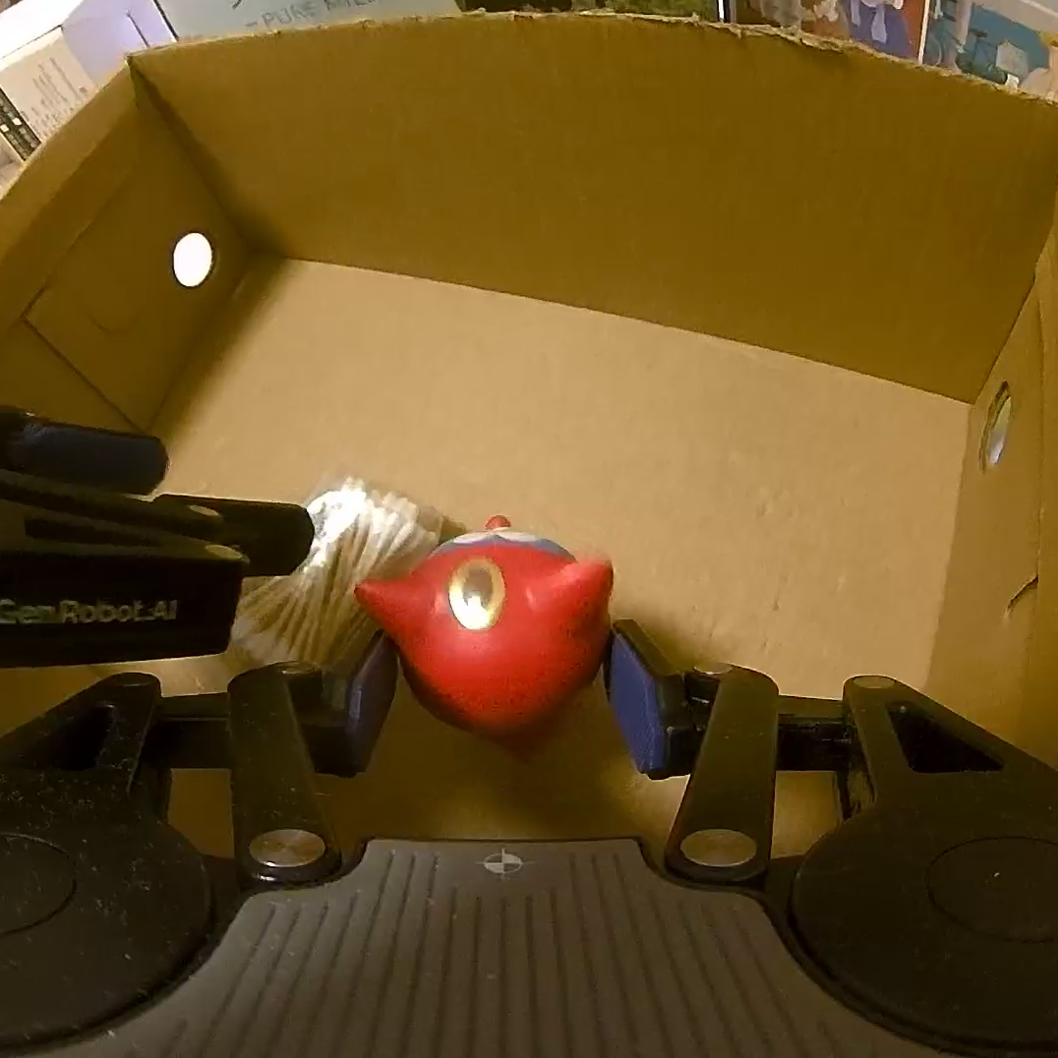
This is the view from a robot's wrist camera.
### After a quarter turn to the right, which edge would the cardboard box at x=774, y=323 be closer to, the top or bottom?
A. bottom B. top
A

### Does dragging the cardboard box at x=774, y=323 rightward take it away from the middle of the image?
A. no B. yes
B

